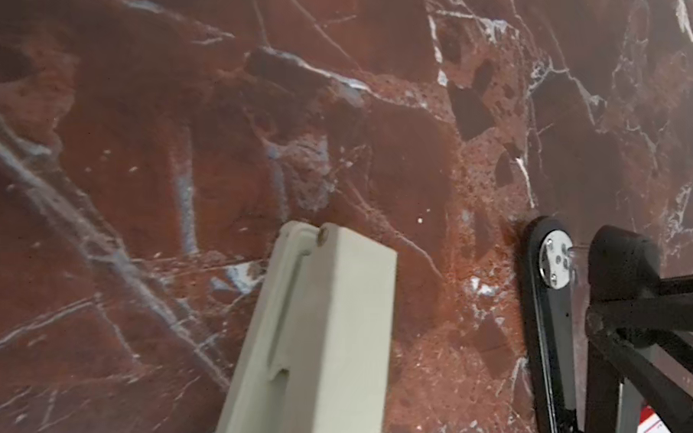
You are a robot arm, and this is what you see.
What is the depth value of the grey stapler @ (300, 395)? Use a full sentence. Measured from the camera, the grey stapler @ (300, 395) is 0.154 metres away.
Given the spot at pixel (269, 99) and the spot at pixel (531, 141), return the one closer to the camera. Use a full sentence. Of the spot at pixel (531, 141) and the spot at pixel (269, 99), the one nearer the lens is the spot at pixel (269, 99).
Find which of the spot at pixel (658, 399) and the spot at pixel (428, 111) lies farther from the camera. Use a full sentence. Of the pair the spot at pixel (658, 399) and the spot at pixel (428, 111), the one farther out is the spot at pixel (428, 111).
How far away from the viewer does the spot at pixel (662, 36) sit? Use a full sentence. The range from the camera to the spot at pixel (662, 36) is 0.358 metres.
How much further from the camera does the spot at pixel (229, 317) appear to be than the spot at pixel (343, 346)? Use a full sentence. The front-to-back separation from the spot at pixel (343, 346) back to the spot at pixel (229, 317) is 0.028 metres.
